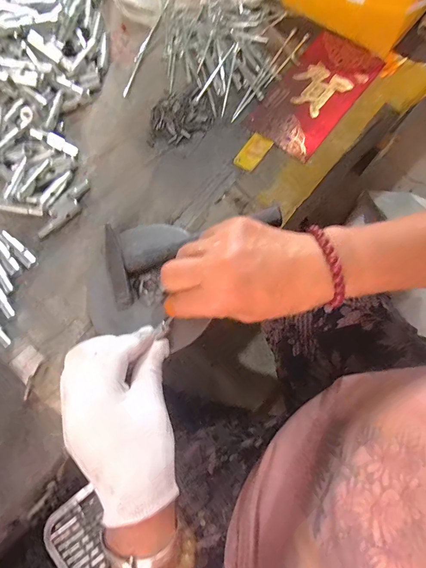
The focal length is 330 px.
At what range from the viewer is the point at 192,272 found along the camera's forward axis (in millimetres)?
244

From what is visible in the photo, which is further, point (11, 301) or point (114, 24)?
point (114, 24)

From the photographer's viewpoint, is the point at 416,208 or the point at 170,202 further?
the point at 416,208

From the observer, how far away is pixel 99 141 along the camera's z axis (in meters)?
0.371

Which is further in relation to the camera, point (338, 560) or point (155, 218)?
point (155, 218)

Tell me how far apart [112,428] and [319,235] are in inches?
8.31

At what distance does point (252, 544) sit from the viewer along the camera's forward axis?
0.357m

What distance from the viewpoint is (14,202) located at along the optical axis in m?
0.342

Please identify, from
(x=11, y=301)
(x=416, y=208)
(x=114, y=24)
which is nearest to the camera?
(x=11, y=301)

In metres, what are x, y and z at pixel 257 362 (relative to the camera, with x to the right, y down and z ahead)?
(0.115, 0.205, 0.849)

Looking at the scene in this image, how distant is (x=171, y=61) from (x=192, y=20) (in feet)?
0.198

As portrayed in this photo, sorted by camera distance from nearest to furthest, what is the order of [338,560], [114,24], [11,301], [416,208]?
1. [338,560]
2. [11,301]
3. [114,24]
4. [416,208]

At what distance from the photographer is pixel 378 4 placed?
340 millimetres

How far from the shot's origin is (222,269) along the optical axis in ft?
0.771

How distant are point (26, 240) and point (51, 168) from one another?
8.2 cm

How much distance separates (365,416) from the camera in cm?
27.6

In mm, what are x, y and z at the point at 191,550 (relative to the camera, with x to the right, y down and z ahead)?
(-16, 200, 245)

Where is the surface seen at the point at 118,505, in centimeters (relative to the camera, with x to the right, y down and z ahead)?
(-6.5, 15.2, 22.4)

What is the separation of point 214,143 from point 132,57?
0.524ft

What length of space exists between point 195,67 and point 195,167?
0.135 m

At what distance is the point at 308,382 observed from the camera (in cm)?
47.2

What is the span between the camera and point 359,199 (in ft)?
2.963

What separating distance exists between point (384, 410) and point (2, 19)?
1.777ft
